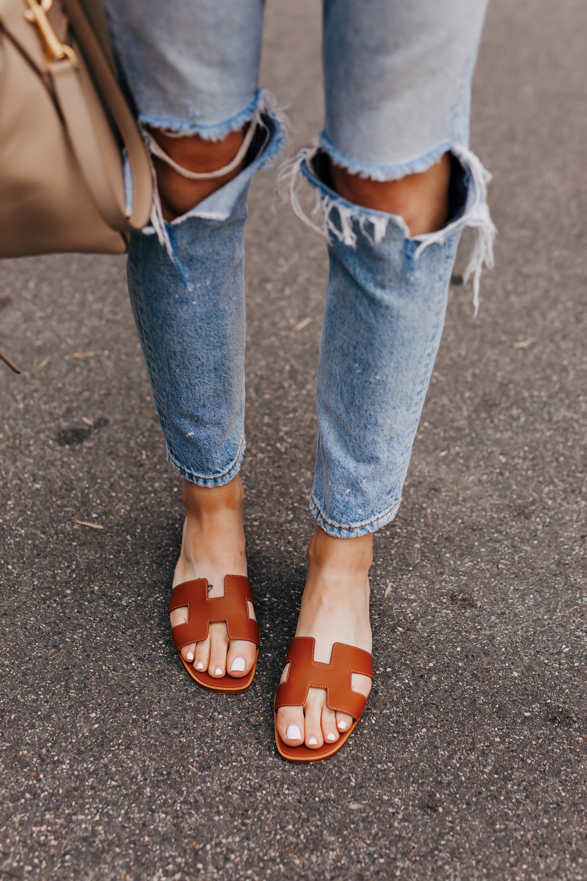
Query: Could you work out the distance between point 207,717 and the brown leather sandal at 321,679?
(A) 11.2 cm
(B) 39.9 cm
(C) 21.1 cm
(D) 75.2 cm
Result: A
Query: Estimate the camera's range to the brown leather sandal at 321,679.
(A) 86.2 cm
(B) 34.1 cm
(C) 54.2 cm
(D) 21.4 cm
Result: A
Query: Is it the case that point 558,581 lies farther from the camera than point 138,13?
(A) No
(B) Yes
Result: B
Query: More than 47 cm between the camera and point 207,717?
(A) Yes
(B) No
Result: A
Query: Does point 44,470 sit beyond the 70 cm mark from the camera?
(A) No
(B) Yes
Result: B
